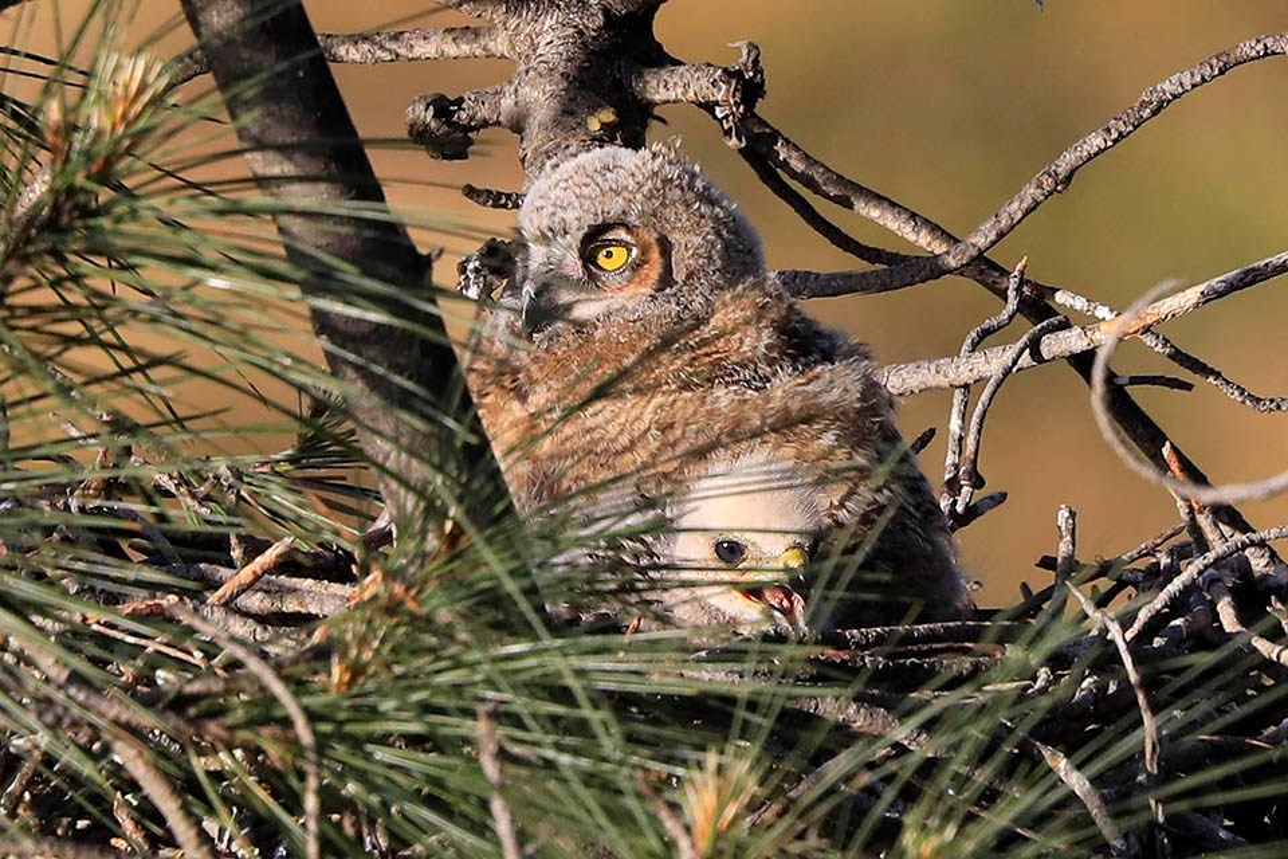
What distance is the young great horned owl at (694, 377) from the camera at? (Unit: cm) Leave out the unit.
98
